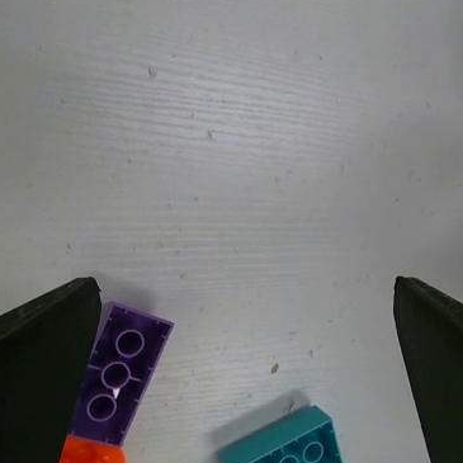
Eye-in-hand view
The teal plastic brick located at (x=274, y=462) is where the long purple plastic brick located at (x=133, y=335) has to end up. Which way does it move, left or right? right
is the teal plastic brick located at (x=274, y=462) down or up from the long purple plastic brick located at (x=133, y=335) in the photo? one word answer down
